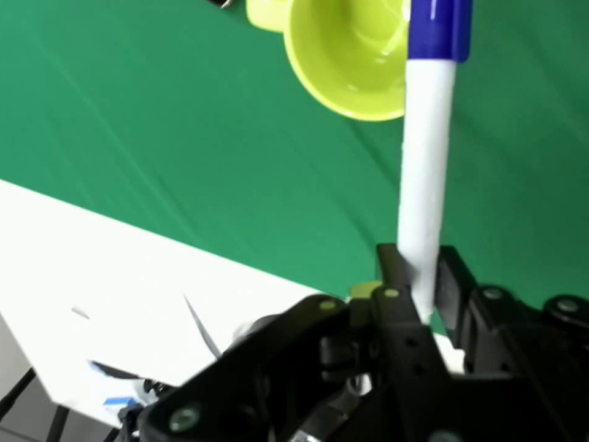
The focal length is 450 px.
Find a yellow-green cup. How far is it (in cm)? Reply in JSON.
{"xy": [345, 34], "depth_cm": 29.8}
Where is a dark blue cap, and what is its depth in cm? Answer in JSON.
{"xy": [440, 19], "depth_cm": 12.9}
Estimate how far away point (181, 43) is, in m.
0.355
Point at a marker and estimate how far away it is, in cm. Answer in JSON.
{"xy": [426, 77], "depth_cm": 13.5}
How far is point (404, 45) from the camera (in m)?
0.299
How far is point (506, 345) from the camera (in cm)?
9.8
